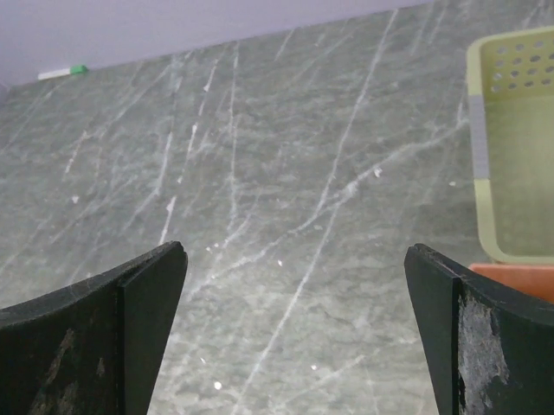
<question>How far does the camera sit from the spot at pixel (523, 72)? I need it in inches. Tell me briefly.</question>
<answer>That's 12.9 inches.</answer>
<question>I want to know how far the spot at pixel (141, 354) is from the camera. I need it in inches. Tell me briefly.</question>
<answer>4.5 inches from the camera.</answer>
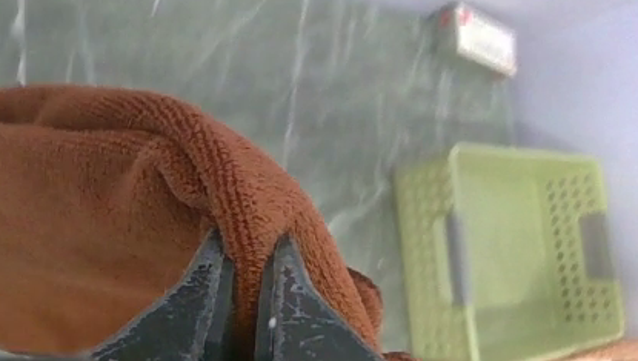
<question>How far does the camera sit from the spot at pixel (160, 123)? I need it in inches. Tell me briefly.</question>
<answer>That's 6.0 inches.</answer>
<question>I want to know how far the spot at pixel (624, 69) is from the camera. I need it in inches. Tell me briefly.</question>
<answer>31.3 inches from the camera.</answer>
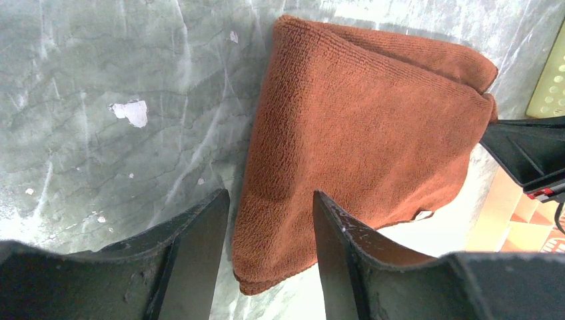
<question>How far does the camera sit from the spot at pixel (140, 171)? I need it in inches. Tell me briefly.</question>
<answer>That's 4.9 inches.</answer>
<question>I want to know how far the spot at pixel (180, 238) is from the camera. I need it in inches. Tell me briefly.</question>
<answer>3.3 inches from the camera.</answer>
